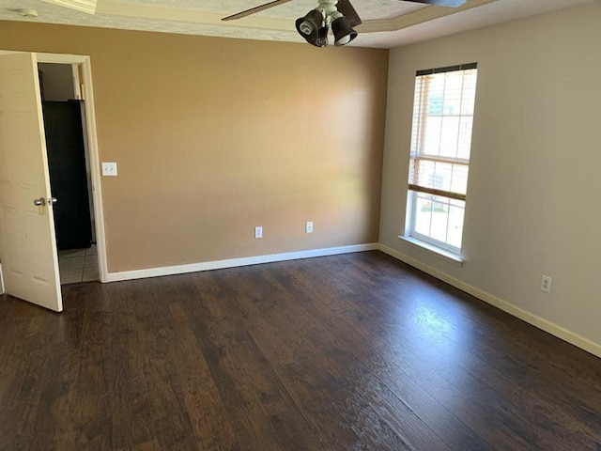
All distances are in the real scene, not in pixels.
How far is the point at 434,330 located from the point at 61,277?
11.7 ft

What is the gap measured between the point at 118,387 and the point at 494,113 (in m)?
3.46

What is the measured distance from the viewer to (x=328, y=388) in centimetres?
265

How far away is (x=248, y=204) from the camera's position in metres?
4.74

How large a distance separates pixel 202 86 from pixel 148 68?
0.51m

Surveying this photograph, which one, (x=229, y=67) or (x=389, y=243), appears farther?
(x=389, y=243)

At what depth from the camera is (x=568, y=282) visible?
10.6 ft

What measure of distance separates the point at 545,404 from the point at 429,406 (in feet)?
2.17

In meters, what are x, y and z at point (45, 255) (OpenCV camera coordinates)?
(-2.03, 0.24, 3.56)

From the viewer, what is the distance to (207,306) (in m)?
3.79

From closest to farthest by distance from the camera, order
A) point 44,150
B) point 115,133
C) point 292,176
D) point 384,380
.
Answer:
point 384,380, point 44,150, point 115,133, point 292,176

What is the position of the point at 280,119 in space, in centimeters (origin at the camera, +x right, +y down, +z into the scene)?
(-21, -111, 470)

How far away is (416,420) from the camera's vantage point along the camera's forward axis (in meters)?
2.37

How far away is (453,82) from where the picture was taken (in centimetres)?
417

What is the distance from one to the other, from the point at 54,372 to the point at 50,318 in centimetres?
88

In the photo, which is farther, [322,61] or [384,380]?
[322,61]

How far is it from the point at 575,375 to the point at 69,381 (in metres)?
3.12

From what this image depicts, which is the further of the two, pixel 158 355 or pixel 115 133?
pixel 115 133

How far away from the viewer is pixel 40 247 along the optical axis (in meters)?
3.57

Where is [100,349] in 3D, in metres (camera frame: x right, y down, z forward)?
(-1.37, 0.85, 3.06)

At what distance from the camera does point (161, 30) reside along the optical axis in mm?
3979

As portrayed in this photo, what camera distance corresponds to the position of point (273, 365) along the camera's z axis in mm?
2902

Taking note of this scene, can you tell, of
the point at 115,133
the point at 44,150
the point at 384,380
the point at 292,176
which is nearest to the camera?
the point at 384,380
